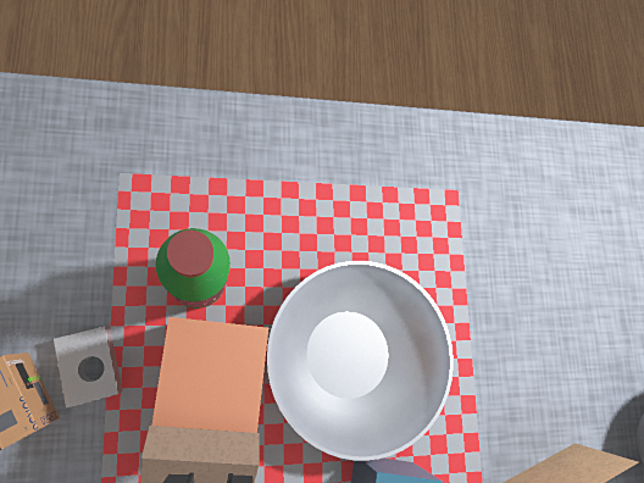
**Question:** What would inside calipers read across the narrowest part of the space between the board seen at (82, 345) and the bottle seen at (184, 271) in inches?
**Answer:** 2.6

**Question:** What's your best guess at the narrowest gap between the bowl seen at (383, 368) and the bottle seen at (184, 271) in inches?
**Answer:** 2.1

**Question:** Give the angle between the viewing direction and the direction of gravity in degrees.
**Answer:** 19

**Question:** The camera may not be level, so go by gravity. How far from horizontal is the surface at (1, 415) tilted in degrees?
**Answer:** 0

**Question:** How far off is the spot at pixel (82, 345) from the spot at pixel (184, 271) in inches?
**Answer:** 6.8

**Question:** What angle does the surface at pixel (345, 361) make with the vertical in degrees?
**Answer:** 90

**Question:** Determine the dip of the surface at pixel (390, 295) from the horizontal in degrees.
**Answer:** 43

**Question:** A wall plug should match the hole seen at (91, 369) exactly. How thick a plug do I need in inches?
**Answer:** 0.9

